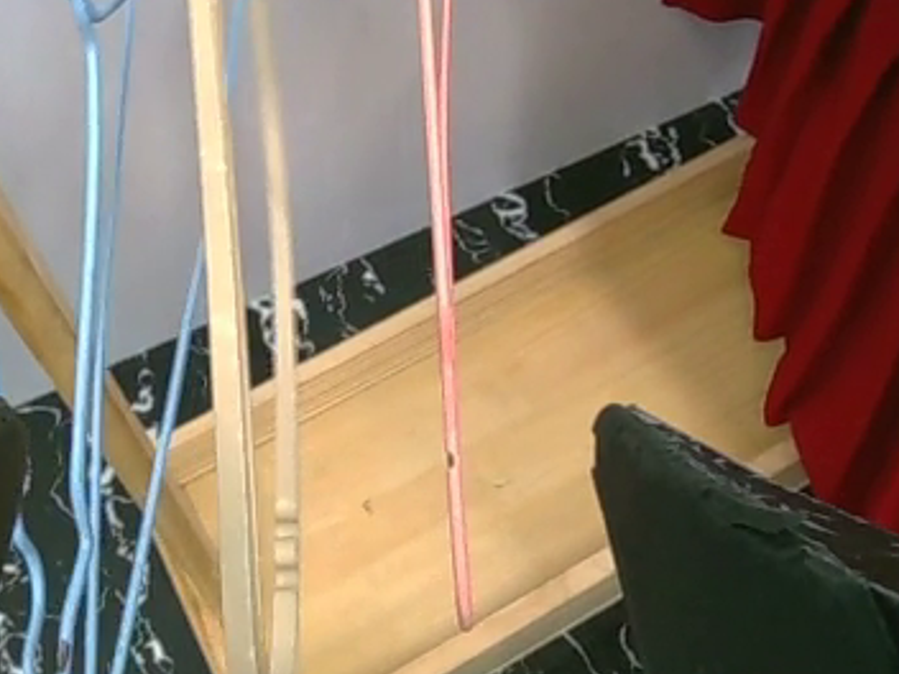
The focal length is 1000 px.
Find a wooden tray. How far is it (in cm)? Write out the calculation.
Pixel: (621, 307)
Edges: (418, 307), (594, 612)
Size in pixels = √((594 - 418)² + (612 - 307)²) = 352 px
Actual size ≈ 24.2 cm
Depth = focal length × actual size / size in pixels = 1000 × 24.2 / 352 = 68.8 cm
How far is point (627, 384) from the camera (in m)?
0.71
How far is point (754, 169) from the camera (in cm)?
67.5
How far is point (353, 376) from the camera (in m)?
0.73
